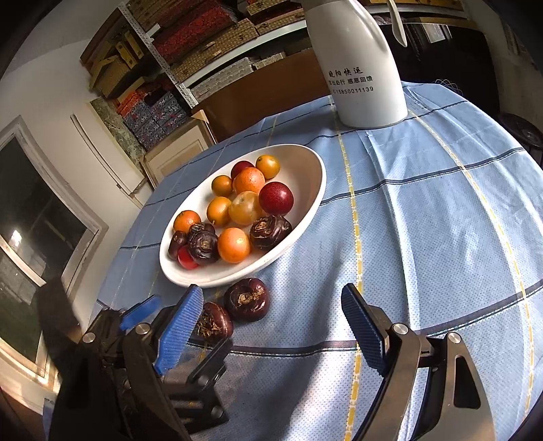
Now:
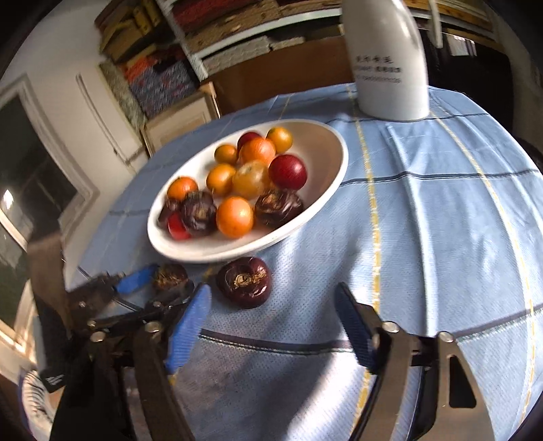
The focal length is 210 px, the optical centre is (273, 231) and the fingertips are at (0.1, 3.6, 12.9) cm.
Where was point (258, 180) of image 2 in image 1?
[250, 209]
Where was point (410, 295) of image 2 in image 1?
[391, 296]
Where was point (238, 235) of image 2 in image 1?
[237, 260]
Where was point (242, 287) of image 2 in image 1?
[245, 304]
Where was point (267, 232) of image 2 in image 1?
[262, 255]
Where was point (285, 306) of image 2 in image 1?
[282, 316]
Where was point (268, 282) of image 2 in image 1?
[267, 298]
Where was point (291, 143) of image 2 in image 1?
[278, 168]
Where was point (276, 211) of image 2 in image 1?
[267, 236]
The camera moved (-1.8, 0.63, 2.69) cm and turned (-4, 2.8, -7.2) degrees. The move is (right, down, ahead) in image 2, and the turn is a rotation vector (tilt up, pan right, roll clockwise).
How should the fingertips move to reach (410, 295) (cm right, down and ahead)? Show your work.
Same point in image 1: (391, 296)
Lens distortion: too large to triangulate
Depth ≈ 12.0 cm
Right of the camera ≈ 9.7 cm
Down from the camera ≈ 4.6 cm
From the fingertips = (right, down, depth) - fingertips = (9.7, 4.6, 12.0) - (0.1, 3.6, 12.9) = (9.6, 1.0, -0.9) cm
Between the fingers? no
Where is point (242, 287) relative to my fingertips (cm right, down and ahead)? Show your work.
Same point in image 1: (245, 304)
Lens distortion: too large to triangulate
Depth ≈ 15.1 cm
Right of the camera ≈ -2.3 cm
Down from the camera ≈ 4.2 cm
From the fingertips = (right, down, depth) - fingertips = (-2.3, 4.2, 15.1) - (0.1, 3.6, 12.9) = (-2.4, 0.6, 2.2) cm
Between the fingers? no
